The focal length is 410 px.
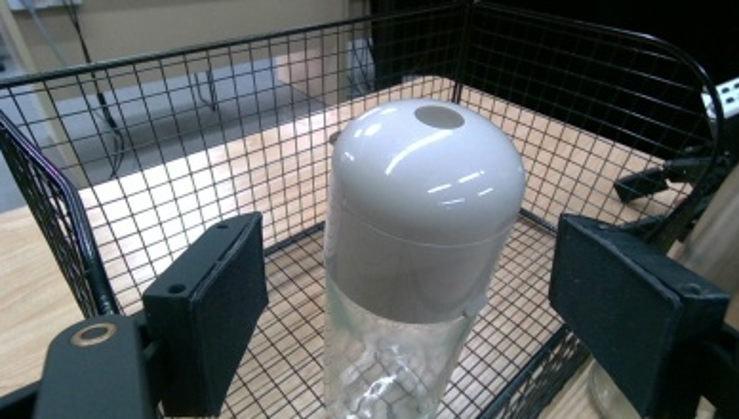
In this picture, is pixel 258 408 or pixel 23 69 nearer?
pixel 258 408

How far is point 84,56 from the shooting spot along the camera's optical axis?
124.8 centimetres

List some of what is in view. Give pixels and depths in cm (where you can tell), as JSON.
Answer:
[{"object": "black wire basket", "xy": [204, 107]}, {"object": "rounded grey cap", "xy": [425, 176], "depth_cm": 10.5}]

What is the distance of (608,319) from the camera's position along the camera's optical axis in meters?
0.07

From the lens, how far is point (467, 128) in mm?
114

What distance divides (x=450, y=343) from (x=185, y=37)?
63.00 inches

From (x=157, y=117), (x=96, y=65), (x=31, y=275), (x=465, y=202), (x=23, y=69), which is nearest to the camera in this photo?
(x=465, y=202)

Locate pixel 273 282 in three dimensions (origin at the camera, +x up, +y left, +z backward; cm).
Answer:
(-5.4, 7.1, -30.4)

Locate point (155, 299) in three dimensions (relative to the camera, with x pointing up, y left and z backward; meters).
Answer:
(-0.013, 0.032, -0.061)

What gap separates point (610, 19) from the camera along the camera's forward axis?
0.63 metres

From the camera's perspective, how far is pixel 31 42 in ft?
3.78

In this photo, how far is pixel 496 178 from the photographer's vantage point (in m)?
0.11

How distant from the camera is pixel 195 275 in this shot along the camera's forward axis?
0.220 ft

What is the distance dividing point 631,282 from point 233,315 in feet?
0.23

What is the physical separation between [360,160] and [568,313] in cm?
6.2

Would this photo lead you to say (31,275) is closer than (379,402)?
No

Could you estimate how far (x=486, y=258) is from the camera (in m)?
0.12
